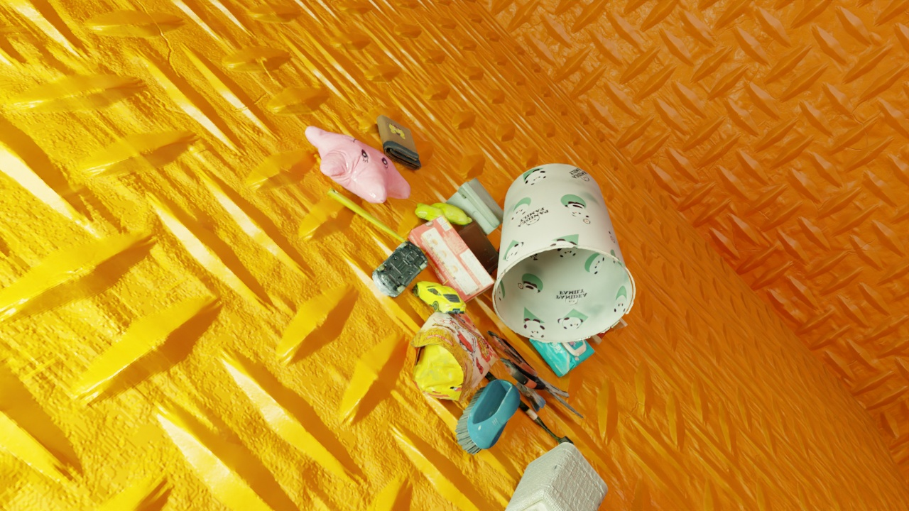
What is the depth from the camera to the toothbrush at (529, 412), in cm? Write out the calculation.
Edge pixels: (487, 373), (565, 442)
Physical size parallel to the image plane ≈ 16.2 cm
Size in pixels = √((565 − 487)² + (442 − 373)²) = 104 px
Focal length ≈ 650 px
Depth = focal length × physical size / size in pixels = 650 × 16.2 / 104 = 101.2 cm
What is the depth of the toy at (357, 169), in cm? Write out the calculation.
Edge pixels: (305, 134), (410, 195)
Physical size parallel to the image plane ≈ 19.9 cm
Size in pixels = √((410 − 305)² + (195 − 134)²) = 121 px
Depth = focal length × physical size / size in pixels = 650 × 19.9 / 121 = 106.9 cm
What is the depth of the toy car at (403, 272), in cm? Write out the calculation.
Edge pixels: (420, 249), (379, 290)
Physical size parallel to the image plane ≈ 8.9 cm
Size in pixels = √((420 − 379)² + (290 − 249)²) = 58 px
Depth = focal length × physical size / size in pixels = 650 × 8.9 / 58 = 99.7 cm
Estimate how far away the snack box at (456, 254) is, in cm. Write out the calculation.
Edge pixels: (432, 219), (485, 291)
Physical size parallel to the image plane ≈ 15.2 cm
Size in pixels = √((485 − 432)² + (291 − 219)²) = 89 px
Depth = focal length × physical size / size in pixels = 650 × 15.2 / 89 = 111.0 cm
